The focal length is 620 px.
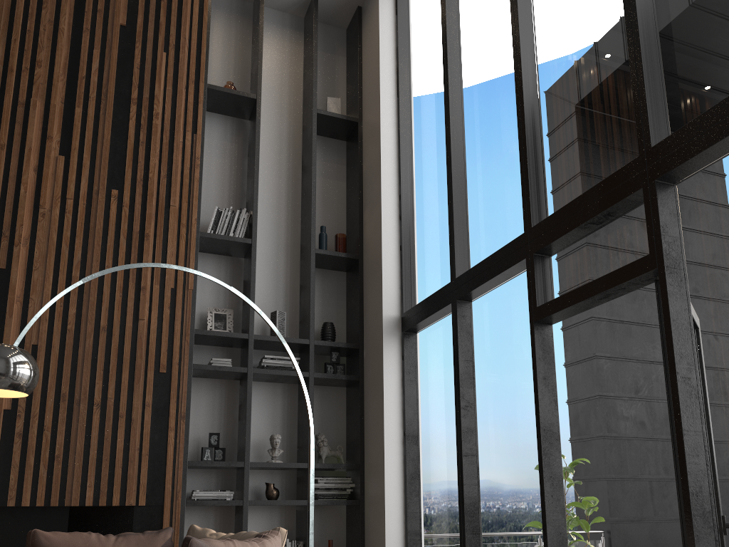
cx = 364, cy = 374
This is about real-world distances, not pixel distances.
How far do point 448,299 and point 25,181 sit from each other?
10.2 ft

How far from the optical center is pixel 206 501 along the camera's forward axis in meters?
4.66

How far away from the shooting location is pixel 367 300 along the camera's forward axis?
17.6 ft

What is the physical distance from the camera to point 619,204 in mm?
2896

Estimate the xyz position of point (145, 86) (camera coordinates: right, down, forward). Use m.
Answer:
(-1.74, -2.29, 4.95)

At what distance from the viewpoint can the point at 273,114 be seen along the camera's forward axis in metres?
5.86

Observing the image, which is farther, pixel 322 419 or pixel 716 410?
pixel 322 419

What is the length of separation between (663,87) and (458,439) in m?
2.27

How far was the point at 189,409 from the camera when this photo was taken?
15.5ft

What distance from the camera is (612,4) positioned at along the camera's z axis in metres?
3.15

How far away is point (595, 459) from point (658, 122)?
4301mm

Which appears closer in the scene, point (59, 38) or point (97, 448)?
point (97, 448)

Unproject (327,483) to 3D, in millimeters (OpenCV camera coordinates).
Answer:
(-299, 888, 5082)

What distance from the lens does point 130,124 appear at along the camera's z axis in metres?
4.82

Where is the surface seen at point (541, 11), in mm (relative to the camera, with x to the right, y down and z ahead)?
(1058, -2171, 3727)

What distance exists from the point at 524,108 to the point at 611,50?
59 cm

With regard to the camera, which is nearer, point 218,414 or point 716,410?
point 716,410

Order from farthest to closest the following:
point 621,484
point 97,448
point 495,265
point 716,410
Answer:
point 621,484 > point 97,448 > point 495,265 > point 716,410

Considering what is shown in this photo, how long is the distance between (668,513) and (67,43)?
6.93 m

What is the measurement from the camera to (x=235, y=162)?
18.5 ft

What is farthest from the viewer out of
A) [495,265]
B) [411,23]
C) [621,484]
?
[621,484]

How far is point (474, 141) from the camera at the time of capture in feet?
14.3

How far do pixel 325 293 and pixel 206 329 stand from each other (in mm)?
1137
